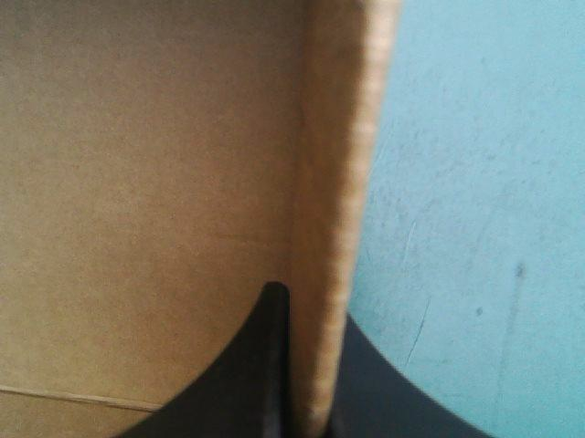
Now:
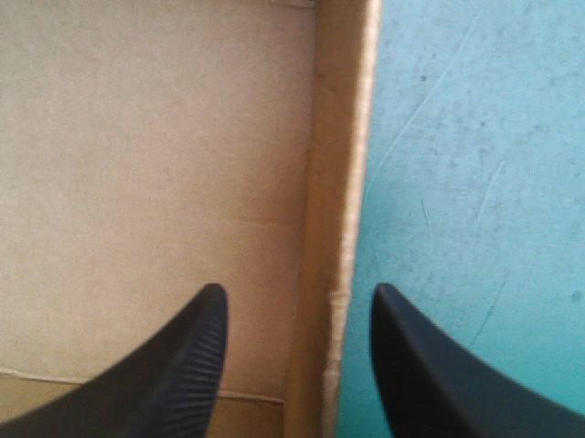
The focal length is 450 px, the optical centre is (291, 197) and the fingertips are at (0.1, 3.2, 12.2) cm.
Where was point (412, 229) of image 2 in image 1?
[362, 268]
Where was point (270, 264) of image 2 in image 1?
[253, 285]
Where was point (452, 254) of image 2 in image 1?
[390, 284]
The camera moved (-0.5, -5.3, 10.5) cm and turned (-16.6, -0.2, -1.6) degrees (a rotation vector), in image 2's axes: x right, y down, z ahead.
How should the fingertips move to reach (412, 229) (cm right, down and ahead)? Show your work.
In image 1: (362, 268)
Lens distortion: small
Corrected for the turn = (362, 268) rotated by (16.6, 0.2, 1.6) degrees = (363, 139)
Disparity in y = 139 - 229 = -90 px
Pixels from centre = 139 - 197 = -58 px
Depth = (focal length * move down - pixels from centre * move ahead) / disparity = (450 * (-5.3) - (-58) * 10.5) / (-90) = (-2385 - (-609)) / (-90) = -1776 / (-90) = 19.7 cm
Right of the camera = (x - centre x) * depth / focal length = (412 - 291) * 19.7 / 450 = 5.3 cm
Down from the camera = (y - centre y) * depth / focal length = (229 - 197) * 19.7 / 450 = 1.4 cm
Offset = (right, down, depth) - fingertips = (5.3, 1.4, 19.7) - (0.1, 3.2, 12.2) = (5.2, -1.8, 7.5) cm
Would closing now pinch that exact spot? no
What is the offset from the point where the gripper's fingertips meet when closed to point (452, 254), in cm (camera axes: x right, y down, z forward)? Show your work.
In image 1: (390, 284)
Lens distortion: small
Corrected for the turn = (390, 284) rotated by (16.6, 0.2, 1.6) degrees = (390, 155)
Disparity in y = 155 - 254 = -99 px
Pixels from centre = 155 - 197 = -42 px
Depth = (focal length * move down - pixels from centre * move ahead) / disparity = (450 * (-5.3) - (-42) * 10.5) / (-99) = (-2385 - (-441)) / (-99) = -1944 / (-99) = 19.6 cm
Right of the camera = (x - centre x) * depth / focal length = (452 - 291) * 19.6 / 450 = 7.0 cm
Down from the camera = (y - centre y) * depth / focal length = (254 - 197) * 19.6 / 450 = 2.5 cm
Offset = (right, down, depth) - fingertips = (7.0, 2.5, 19.6) - (0.1, 3.2, 12.2) = (6.9, -0.7, 7.4) cm
Would closing now pinch that exact spot? no
